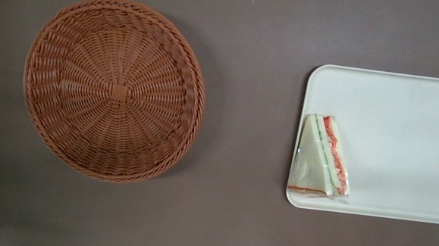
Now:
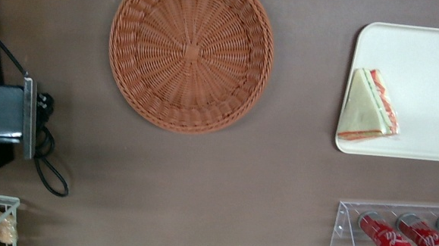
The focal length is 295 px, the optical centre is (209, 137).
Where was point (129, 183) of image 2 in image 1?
[59, 230]
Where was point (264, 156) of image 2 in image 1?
[206, 206]
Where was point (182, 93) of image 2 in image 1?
[111, 136]
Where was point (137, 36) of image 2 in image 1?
[61, 74]
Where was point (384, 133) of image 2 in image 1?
[329, 195]
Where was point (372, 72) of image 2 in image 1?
[326, 119]
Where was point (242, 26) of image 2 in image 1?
[175, 65]
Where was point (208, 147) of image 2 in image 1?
[144, 195]
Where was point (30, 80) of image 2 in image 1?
out of view
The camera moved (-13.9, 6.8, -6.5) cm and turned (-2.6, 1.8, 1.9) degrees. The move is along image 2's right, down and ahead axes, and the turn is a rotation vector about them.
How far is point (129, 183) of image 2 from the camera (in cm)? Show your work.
In image 1: (59, 230)
Lens distortion: small
Without the rotation = (59, 230) rotated by (2.6, -1.8, -1.9) degrees = (52, 222)
Shift in x = 52 − 129 = -77 px
Pixels from centre = 52 − 209 = -157 px
Depth = (focal length × move right − pixels from centre × move ahead) / shift = (295 × (-13.9) − (-157) × (-6.5)) / (-77) = (-4100.5 − 1020.5) / (-77) = -5121 / (-77) = 66.5 cm
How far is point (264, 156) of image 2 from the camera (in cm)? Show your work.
In image 1: (206, 206)
Lens distortion: small
Without the rotation = (206, 206) rotated by (2.6, -1.8, -1.9) degrees = (199, 192)
Shift in x = 199 − 264 = -65 px
Pixels from centre = 199 − 209 = -10 px
Depth = (focal length × move right − pixels from centre × move ahead) / shift = (295 × (-13.9) − (-10) × (-6.5)) / (-65) = (-4100.5 − 65) / (-65) = -4165.5 / (-65) = 64.1 cm
